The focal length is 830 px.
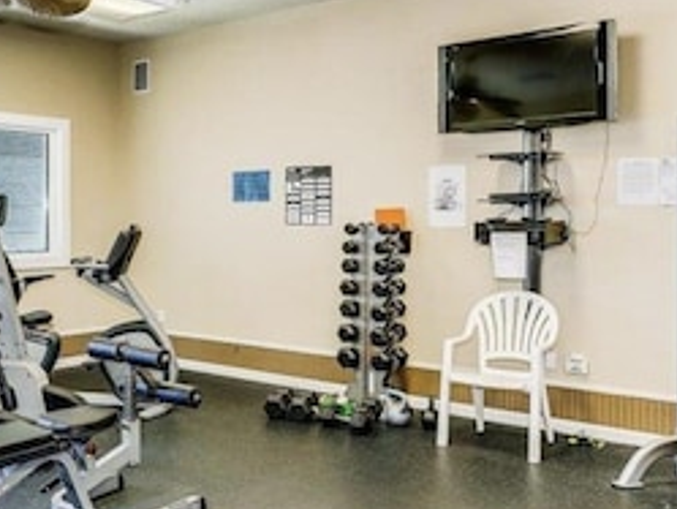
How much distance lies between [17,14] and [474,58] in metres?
3.45

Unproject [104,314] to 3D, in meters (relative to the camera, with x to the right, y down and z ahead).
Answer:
(-2.08, 0.53, 7.14)

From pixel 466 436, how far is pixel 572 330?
891 millimetres

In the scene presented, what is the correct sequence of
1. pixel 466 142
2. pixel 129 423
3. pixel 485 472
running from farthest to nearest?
pixel 466 142 > pixel 485 472 > pixel 129 423

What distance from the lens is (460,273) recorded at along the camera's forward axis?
5.68 m

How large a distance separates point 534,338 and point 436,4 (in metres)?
2.27

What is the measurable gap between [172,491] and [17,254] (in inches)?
133

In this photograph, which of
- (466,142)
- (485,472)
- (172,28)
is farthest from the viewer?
(172,28)

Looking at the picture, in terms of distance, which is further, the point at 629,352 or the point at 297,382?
the point at 297,382

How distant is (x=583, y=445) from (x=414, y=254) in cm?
153

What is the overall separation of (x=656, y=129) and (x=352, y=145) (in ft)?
6.48

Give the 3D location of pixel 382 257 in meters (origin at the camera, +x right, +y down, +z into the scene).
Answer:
(0.26, 0.01, 5.65)

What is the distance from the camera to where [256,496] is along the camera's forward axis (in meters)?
4.01

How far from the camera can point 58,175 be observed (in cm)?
681

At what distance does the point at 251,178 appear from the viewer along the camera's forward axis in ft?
21.6

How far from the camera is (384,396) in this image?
219 inches

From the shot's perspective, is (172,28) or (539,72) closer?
(539,72)

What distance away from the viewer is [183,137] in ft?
22.8

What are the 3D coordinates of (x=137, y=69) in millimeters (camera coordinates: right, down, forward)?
(-1813, -1668, 7178)

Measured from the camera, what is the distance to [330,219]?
6.21 m

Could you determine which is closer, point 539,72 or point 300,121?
point 539,72

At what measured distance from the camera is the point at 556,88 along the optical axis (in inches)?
201

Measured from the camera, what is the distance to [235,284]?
673 centimetres
